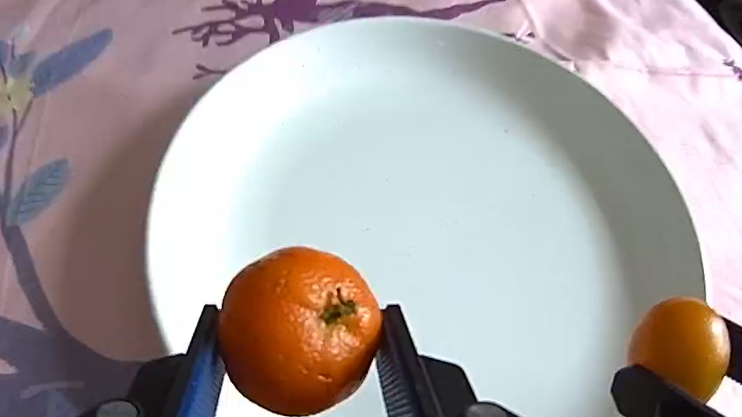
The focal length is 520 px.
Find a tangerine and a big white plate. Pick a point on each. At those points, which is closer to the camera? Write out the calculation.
Tangerine: at (299, 330), depth ≈ 10.2 cm
Big white plate: at (467, 158), depth ≈ 25.7 cm
Comparison: 10.2 < 25.7
Closer: tangerine
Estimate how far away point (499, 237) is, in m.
0.231
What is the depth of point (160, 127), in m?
0.265
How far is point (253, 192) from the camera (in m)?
0.234
